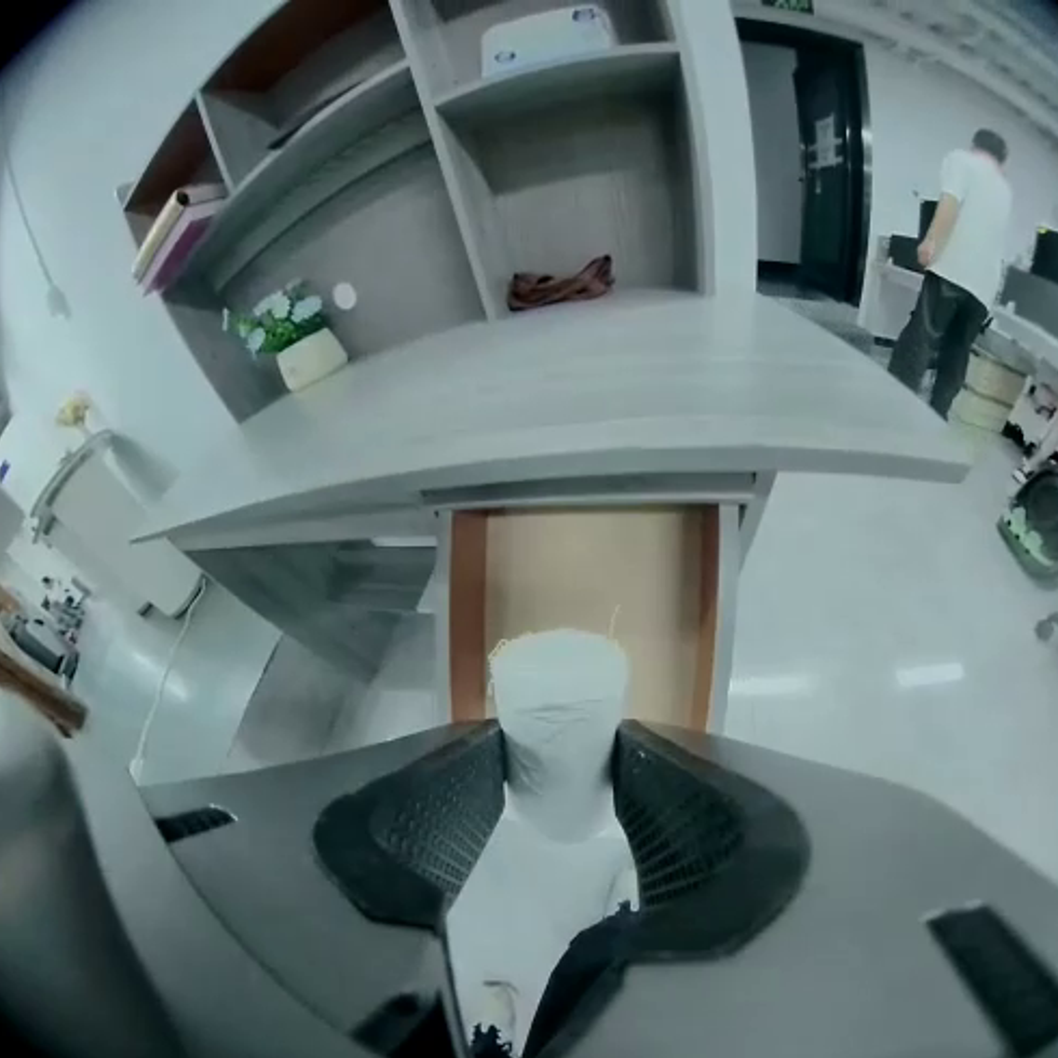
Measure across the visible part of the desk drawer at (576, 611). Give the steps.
Physical span ≈ 19.7 cm
Edge pixels: (447, 607), (732, 617)
Span in pixels = √((732 - 447)² + (617 - 607)²) = 285 px
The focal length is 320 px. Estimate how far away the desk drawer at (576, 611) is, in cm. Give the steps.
Distance from the camera = focal length × physical span / span in pixels = 320 × 19.7 / 285 = 22.1 cm
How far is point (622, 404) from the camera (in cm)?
13.9
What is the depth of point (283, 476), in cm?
17.4
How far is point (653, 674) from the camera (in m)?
0.232
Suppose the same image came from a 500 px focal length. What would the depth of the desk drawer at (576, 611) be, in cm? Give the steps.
Distance from the camera = focal length × physical span / span in pixels = 500 × 19.7 / 285 = 34.6 cm
